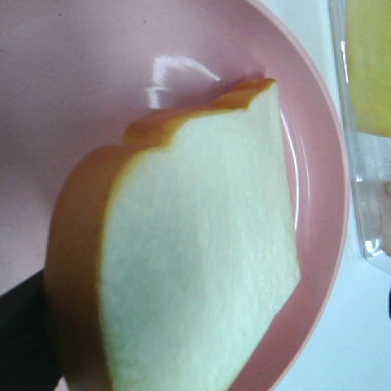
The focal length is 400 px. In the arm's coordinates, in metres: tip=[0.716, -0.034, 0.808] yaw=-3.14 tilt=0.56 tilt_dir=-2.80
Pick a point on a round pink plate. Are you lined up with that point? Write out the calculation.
Round pink plate: pixel (175, 73)
Where the gripper would land: (149, 218)
Offset right in the image ≈ 0.013 m
Offset up in the image ≈ 0.065 m
Image right, in the arm's axes = (cos(yaw), sin(yaw)) = (cos(-3.14), sin(-3.14)) = (-1.000, -0.002)
Image up, in the arm's axes = (-sin(yaw), cos(yaw)) = (0.002, -1.000)
Move = offset right × image right + offset up × image up = 0.013 × (-1.000, -0.002) + 0.065 × (0.002, -1.000) = (-0.013, -0.065) m
Goal = tip + move = (0.716, -0.034) + (-0.013, -0.065) = (0.703, -0.099) m
Distance to move = √((-0.013)² + (-0.065)²) = 0.066 m
Lined up (within 0.02 m)? 0.066 ≥ 0.02, so no
